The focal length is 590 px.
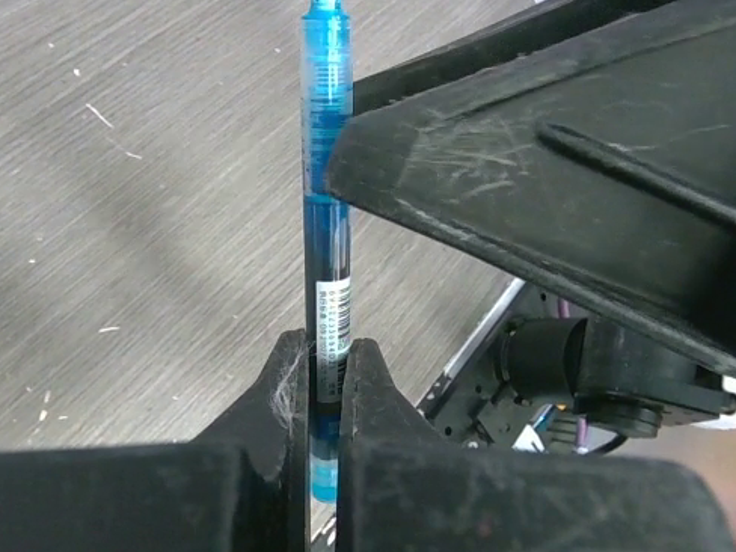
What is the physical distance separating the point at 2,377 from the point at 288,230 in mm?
175

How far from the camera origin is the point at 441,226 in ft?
0.338

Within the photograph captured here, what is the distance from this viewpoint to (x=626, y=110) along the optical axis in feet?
0.322

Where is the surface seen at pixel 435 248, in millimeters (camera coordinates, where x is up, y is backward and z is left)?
(20, -431, -48)

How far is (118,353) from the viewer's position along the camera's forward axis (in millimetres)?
301

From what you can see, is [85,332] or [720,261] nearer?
[720,261]

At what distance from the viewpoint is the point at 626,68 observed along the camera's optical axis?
96 mm

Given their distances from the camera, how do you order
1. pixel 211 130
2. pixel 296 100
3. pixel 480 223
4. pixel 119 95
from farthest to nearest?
pixel 296 100, pixel 211 130, pixel 119 95, pixel 480 223

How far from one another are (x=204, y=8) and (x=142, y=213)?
0.434 ft

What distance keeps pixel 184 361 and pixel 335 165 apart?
25.0 centimetres

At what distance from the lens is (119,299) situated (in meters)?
0.304

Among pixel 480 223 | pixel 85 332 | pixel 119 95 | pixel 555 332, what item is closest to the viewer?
pixel 480 223

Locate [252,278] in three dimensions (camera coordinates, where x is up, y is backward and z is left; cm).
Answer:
(-0.1, -34.8, 6.9)

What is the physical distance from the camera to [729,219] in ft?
0.344

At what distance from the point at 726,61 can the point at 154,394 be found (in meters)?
0.290

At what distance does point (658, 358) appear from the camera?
1.100ft

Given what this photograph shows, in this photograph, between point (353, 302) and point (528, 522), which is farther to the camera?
point (353, 302)

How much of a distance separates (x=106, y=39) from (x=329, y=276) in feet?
0.879

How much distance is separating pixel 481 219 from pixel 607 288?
0.091ft

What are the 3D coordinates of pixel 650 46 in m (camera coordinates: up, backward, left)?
(0.035, -0.093, -0.043)

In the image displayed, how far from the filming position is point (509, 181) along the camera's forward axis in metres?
0.101

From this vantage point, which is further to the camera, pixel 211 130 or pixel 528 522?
pixel 211 130

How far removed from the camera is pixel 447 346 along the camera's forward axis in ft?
1.409
